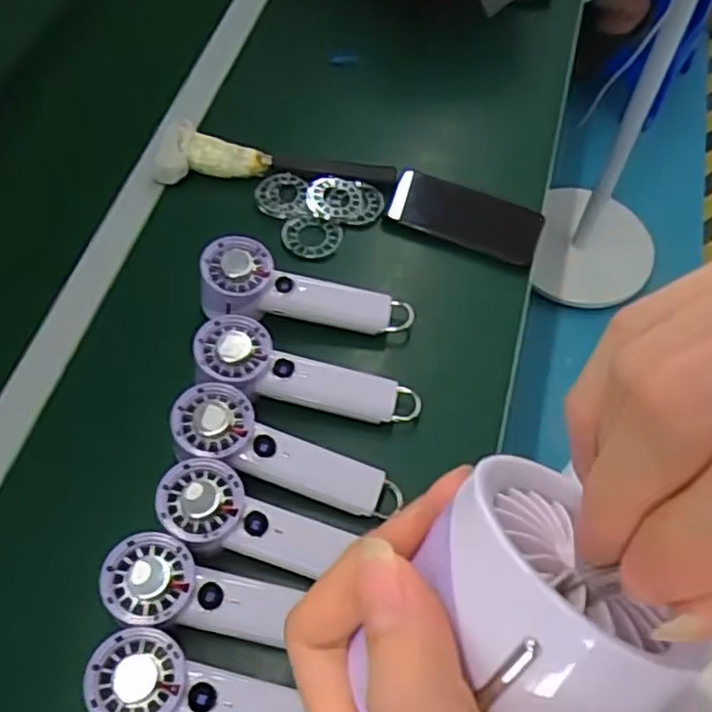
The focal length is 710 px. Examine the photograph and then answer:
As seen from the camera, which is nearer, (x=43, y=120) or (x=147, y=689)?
(x=147, y=689)

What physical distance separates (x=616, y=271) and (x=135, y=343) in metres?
1.29

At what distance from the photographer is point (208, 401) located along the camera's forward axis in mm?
564

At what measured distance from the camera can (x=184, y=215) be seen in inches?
29.38

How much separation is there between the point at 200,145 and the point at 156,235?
0.11 meters

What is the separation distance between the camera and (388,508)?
586mm

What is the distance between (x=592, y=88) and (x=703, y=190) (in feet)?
2.19

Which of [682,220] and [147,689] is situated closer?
[147,689]

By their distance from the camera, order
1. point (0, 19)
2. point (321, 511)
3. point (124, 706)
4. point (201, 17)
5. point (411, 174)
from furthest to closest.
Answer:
1. point (201, 17)
2. point (0, 19)
3. point (411, 174)
4. point (321, 511)
5. point (124, 706)

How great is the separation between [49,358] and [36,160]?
4.635 feet

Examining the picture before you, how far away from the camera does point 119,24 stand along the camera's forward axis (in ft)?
5.68

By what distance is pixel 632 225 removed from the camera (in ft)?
6.06

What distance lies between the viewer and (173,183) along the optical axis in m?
0.75

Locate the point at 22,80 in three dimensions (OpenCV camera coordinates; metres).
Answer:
(-0.840, -0.692, 1.789)

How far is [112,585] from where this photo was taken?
49.4 centimetres

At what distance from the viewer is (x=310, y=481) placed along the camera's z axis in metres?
0.57

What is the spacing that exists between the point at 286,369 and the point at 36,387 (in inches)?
14.63

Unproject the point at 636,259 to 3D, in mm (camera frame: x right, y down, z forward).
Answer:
(696, -239, 1768)

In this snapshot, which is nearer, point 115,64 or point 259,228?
point 259,228

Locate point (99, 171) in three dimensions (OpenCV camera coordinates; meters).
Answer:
(-0.776, -0.557, 2.150)

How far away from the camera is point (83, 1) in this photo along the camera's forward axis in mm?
1615

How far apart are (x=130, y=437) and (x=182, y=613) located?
0.35 meters

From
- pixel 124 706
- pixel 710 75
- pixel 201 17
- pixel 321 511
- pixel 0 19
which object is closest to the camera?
pixel 124 706
